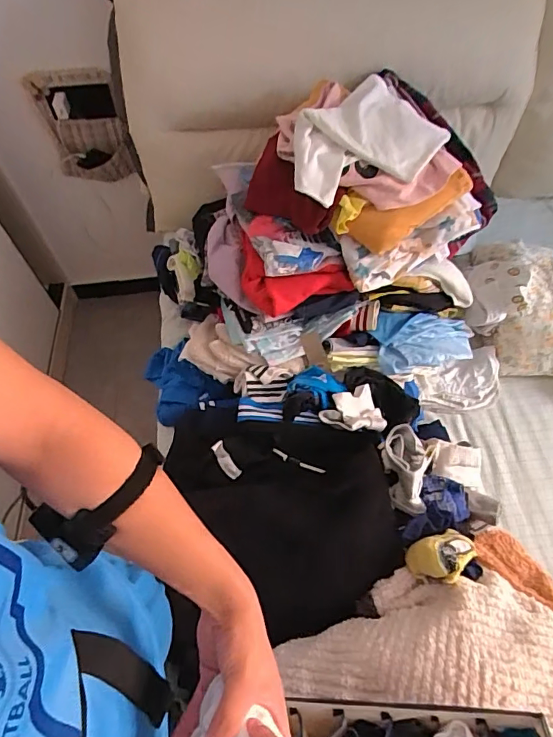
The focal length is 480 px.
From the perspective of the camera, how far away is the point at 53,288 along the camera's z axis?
189.6 cm

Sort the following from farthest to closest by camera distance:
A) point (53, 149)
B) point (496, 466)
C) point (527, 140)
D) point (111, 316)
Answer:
point (111, 316), point (53, 149), point (527, 140), point (496, 466)

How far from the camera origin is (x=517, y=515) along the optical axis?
2.995 feet

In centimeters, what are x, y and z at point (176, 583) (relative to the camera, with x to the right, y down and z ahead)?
(-9.0, 19.3, 42.8)

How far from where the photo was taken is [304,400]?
90.1 cm

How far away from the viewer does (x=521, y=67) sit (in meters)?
1.04

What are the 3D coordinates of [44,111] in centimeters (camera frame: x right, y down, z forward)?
(-64.8, -71.8, 132.8)

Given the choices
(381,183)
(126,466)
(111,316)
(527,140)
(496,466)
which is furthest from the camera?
(111,316)

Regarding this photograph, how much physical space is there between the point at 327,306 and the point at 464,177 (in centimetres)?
33.2

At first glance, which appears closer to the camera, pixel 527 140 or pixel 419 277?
pixel 419 277

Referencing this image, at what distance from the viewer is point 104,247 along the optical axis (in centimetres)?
171.0

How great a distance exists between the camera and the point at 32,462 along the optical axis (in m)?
0.36

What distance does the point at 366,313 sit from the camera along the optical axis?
0.96 meters

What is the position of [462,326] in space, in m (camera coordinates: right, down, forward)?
(0.396, -0.089, 1.011)

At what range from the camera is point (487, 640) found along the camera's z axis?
2.043ft

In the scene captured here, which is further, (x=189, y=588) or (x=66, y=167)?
(x=66, y=167)

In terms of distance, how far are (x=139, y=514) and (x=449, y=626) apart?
47.1cm

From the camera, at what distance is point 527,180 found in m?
1.26

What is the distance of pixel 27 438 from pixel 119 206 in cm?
139.3

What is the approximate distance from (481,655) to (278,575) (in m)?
0.28

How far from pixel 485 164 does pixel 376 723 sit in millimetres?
1237

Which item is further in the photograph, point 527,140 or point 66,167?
point 66,167

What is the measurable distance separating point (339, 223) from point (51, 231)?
1.23m
